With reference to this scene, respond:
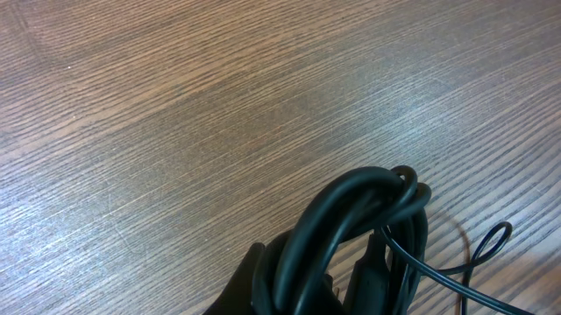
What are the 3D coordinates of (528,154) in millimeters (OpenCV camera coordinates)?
(206, -3, 235)

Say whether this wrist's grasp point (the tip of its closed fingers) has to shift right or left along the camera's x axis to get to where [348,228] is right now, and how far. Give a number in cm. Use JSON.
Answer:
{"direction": "right", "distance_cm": 1.7}

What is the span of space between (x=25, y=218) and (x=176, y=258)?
0.090 m

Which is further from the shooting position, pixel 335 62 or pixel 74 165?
pixel 335 62

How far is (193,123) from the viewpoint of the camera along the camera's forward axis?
190mm

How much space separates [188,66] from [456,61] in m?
0.213

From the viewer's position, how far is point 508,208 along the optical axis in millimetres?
225

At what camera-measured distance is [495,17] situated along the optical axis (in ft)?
0.809

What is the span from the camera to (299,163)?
19.9 cm

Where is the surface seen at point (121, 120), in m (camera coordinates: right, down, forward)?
(-0.103, -0.025, 0.182)

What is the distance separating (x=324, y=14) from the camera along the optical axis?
0.218 m

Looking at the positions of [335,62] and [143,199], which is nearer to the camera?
[143,199]

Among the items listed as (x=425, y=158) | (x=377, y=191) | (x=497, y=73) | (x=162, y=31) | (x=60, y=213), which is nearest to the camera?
(x=377, y=191)

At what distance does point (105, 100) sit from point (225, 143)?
8.2 centimetres

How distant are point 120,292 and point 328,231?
0.534ft

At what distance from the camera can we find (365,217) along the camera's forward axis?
0.076m

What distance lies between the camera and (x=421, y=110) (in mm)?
222

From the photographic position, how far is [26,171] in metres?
0.169

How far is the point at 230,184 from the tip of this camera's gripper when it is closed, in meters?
0.101

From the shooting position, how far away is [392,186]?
78 millimetres

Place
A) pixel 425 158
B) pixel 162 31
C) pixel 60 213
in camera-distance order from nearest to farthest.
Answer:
pixel 60 213 → pixel 162 31 → pixel 425 158

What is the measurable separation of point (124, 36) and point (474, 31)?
277 mm

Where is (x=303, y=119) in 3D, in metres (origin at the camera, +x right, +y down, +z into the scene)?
(0.016, -0.028, 0.204)

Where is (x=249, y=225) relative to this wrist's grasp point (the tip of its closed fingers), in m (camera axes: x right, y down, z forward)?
(-0.020, 0.011, 0.093)

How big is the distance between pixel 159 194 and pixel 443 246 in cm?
20.5

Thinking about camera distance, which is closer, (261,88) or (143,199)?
(143,199)

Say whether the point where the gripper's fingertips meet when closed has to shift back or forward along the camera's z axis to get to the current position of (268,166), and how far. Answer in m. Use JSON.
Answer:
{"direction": "forward", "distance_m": 0.100}
